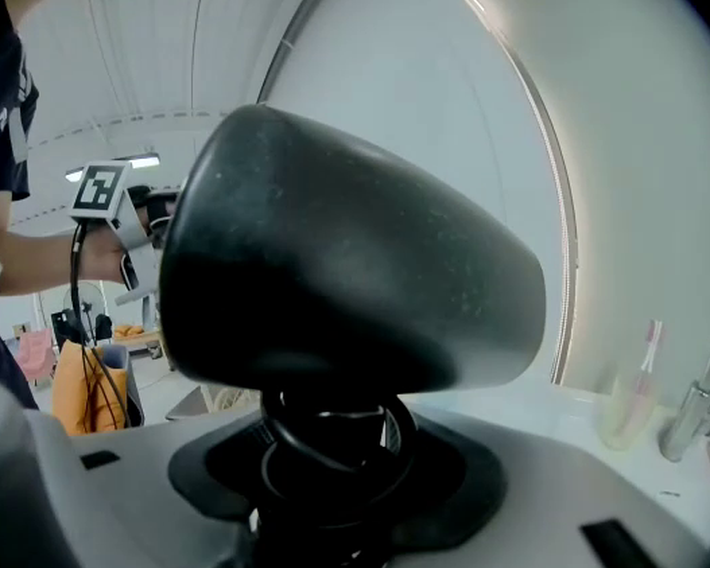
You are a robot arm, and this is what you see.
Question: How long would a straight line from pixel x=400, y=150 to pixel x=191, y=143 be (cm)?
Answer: 301.0

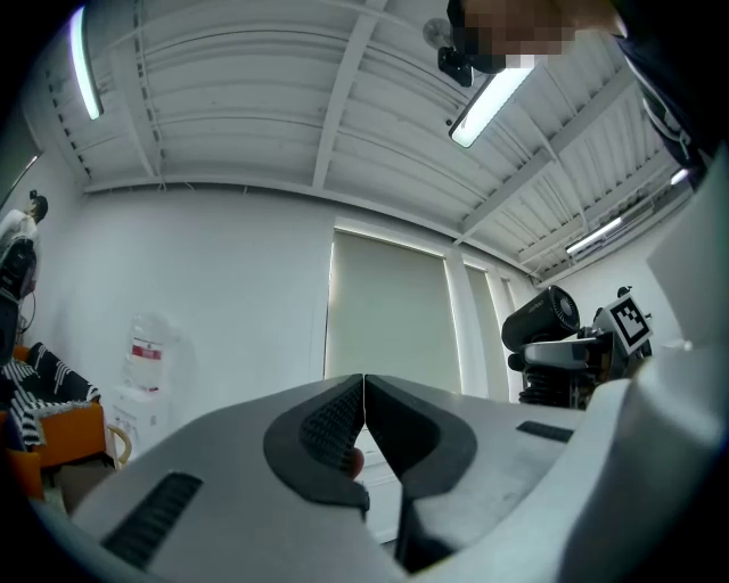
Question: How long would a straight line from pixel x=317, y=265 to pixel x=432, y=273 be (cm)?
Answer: 154.2

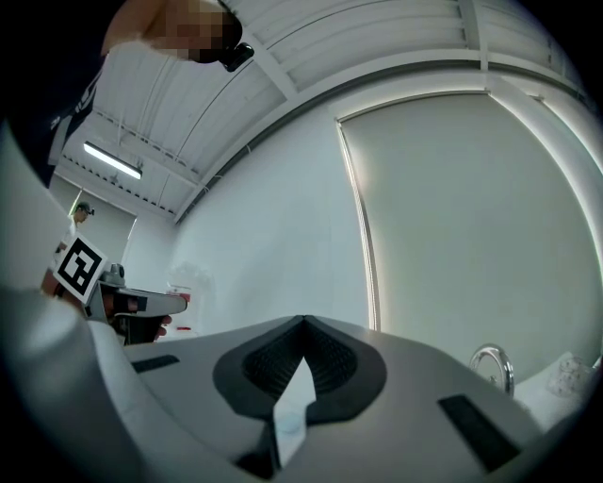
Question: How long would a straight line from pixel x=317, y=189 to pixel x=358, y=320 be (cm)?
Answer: 56.7

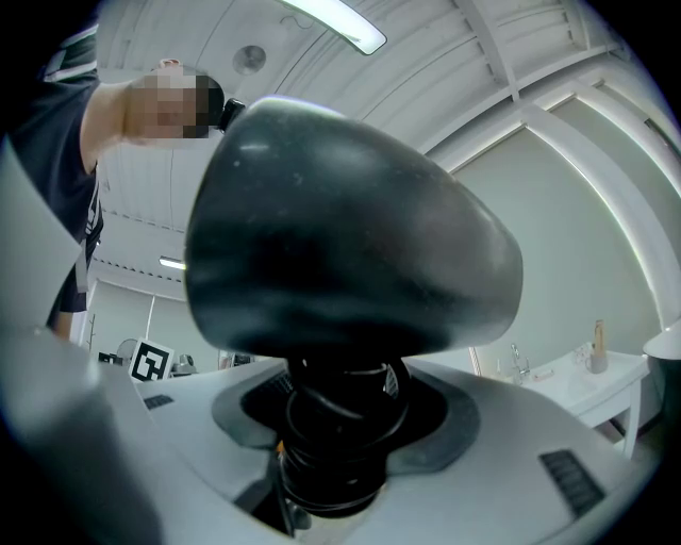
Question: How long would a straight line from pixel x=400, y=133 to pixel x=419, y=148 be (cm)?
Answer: 26.4

